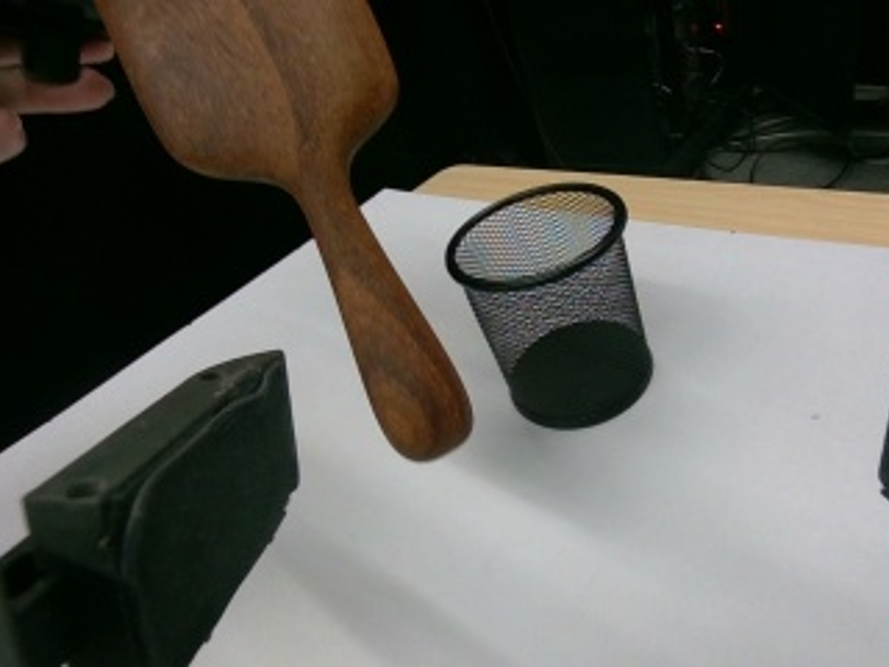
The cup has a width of 0.074 m.
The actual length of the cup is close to 0.128 m.
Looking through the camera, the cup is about 0.324 m away.
